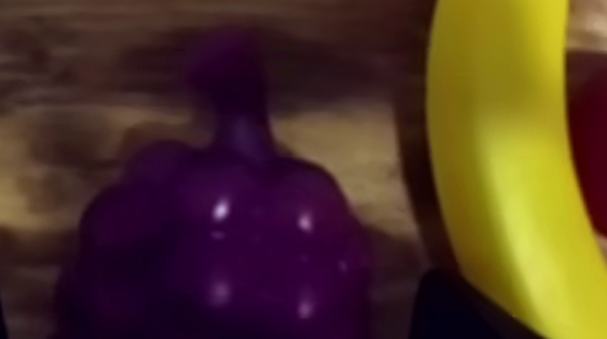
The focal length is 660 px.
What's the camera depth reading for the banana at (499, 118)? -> 13.1 cm from the camera.
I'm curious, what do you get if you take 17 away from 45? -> Taking 17 away from 45 leaves 28.
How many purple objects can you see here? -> There is one purple object in view.
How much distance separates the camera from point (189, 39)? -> That's 15.8 cm.
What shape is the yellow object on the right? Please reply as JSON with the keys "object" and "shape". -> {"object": "banana", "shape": "long and curved"}
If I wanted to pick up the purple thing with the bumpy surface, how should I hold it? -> Gently, around its bumpy body.
